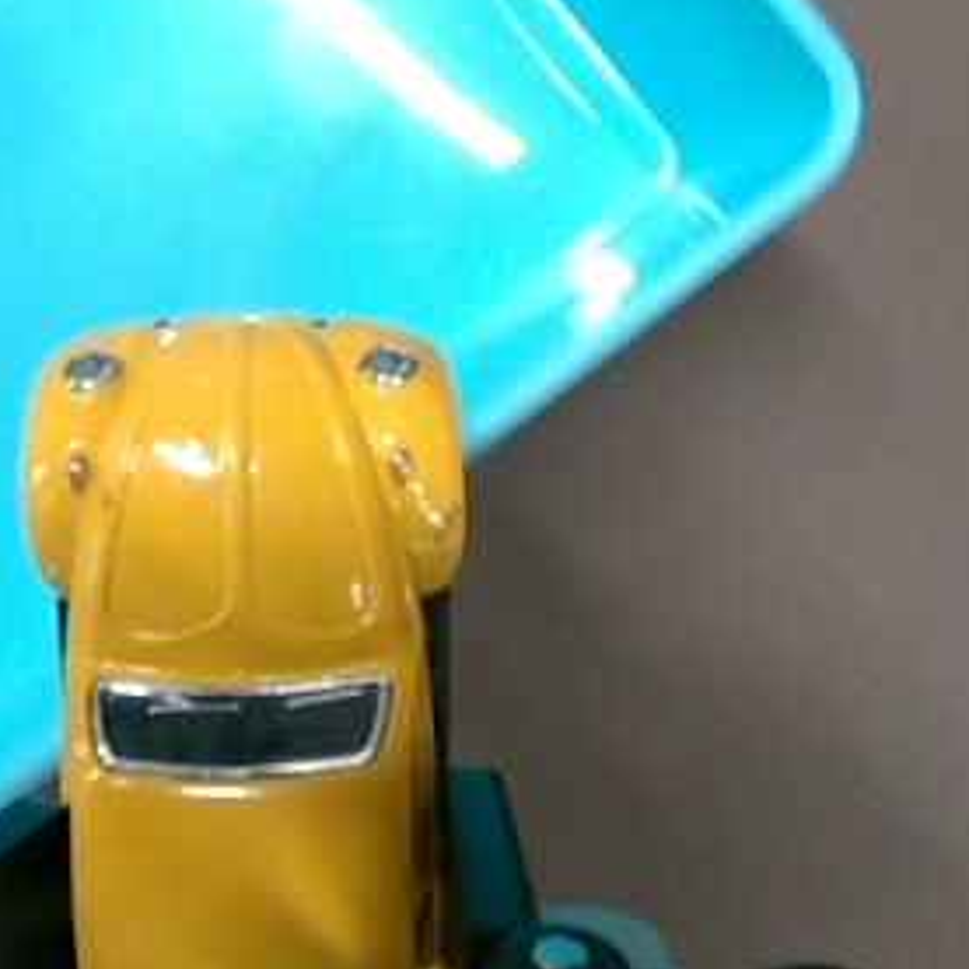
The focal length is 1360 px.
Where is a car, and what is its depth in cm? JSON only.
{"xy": [239, 474], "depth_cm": 13.9}
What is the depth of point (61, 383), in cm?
15.1
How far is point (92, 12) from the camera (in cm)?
31.7
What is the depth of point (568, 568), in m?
0.313
